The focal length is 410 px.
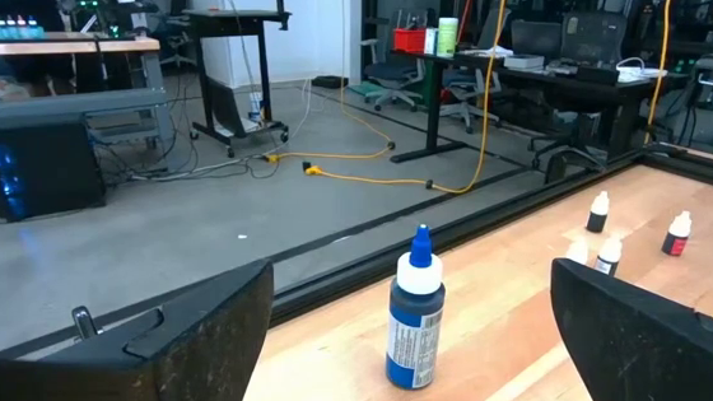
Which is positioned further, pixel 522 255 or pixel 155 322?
pixel 522 255

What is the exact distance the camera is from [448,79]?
361.8cm

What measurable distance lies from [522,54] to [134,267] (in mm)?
2398

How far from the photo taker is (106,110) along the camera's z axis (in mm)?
2240

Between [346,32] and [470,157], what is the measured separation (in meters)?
2.443

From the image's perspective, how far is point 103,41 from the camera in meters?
2.194

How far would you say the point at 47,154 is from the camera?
6.955 feet

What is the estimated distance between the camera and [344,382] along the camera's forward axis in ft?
0.928

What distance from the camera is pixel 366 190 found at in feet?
8.205

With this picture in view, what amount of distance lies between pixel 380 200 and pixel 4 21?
2.095 metres

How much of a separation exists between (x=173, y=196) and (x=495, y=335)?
2.370m

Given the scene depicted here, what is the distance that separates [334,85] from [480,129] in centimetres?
202.6

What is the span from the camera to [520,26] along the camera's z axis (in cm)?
250.9

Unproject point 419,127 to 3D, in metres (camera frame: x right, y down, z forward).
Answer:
(0.565, -0.645, 3.661)

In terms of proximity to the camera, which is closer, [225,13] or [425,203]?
[425,203]

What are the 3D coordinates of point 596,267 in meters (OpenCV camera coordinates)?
(0.234, 0.066, 0.387)

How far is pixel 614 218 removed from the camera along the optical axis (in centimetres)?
50.3

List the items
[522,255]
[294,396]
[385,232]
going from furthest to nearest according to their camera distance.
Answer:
[385,232], [522,255], [294,396]

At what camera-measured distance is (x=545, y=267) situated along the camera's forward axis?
0.406 metres

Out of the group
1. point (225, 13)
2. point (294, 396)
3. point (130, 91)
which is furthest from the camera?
point (225, 13)

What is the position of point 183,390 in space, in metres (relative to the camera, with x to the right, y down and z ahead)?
(-0.028, 0.031, 0.067)

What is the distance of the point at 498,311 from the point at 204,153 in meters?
2.940

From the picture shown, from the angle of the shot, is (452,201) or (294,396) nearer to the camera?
(294,396)
